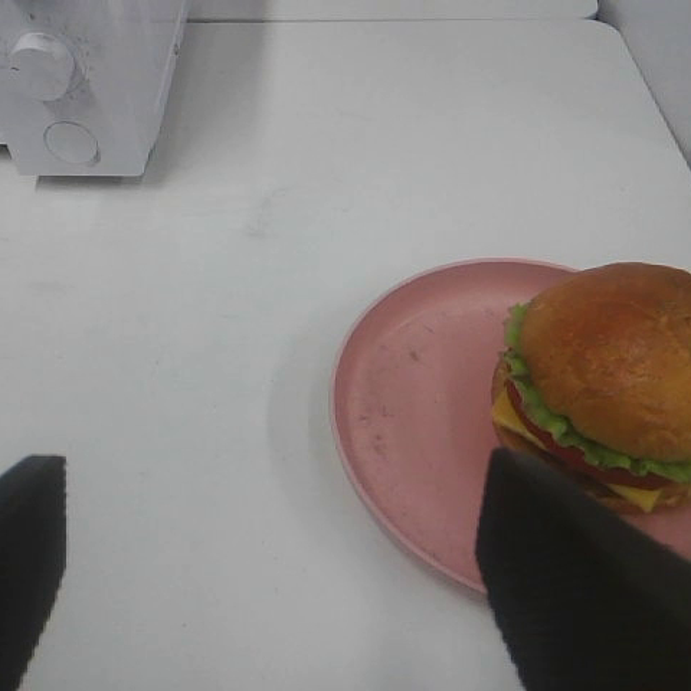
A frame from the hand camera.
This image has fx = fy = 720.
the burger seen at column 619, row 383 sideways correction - 5.9 in right
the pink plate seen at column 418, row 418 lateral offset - 3.3 in right
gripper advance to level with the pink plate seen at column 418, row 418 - 9.6 in
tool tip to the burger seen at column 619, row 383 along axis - 6.7 in
